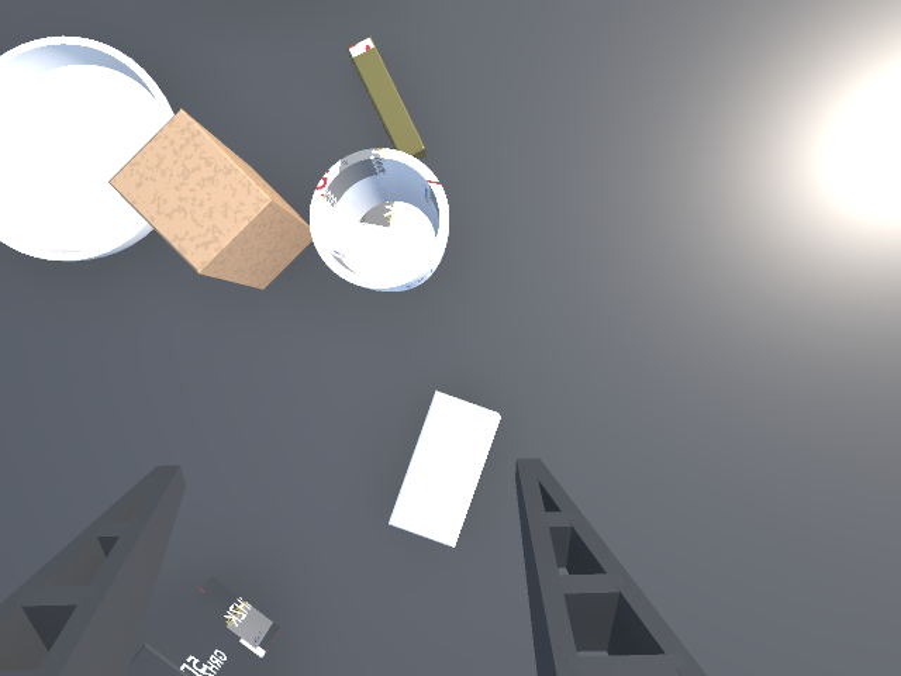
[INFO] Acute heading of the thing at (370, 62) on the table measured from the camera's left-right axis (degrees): 64
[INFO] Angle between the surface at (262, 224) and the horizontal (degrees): 90
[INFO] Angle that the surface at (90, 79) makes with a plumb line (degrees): 90
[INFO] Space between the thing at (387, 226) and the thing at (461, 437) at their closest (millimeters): 48
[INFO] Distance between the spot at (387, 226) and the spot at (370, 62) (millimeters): 72
